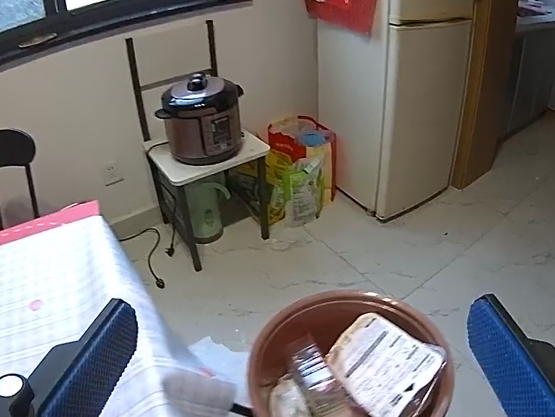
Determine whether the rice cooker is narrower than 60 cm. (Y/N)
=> Y.
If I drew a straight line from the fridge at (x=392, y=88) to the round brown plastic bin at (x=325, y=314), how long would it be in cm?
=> 104
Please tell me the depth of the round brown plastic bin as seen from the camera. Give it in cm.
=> 55
